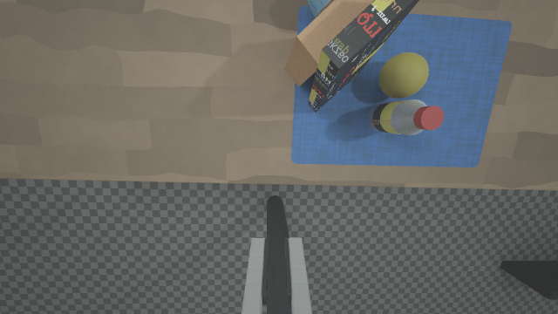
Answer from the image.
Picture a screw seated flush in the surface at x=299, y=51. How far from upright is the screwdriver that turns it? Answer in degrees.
90
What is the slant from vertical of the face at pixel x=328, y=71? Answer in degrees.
0
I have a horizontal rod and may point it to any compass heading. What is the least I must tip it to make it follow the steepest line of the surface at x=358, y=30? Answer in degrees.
13
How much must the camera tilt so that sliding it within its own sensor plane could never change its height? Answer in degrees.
12
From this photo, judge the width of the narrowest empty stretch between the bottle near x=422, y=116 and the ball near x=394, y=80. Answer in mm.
6
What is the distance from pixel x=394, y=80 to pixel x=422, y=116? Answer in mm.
78
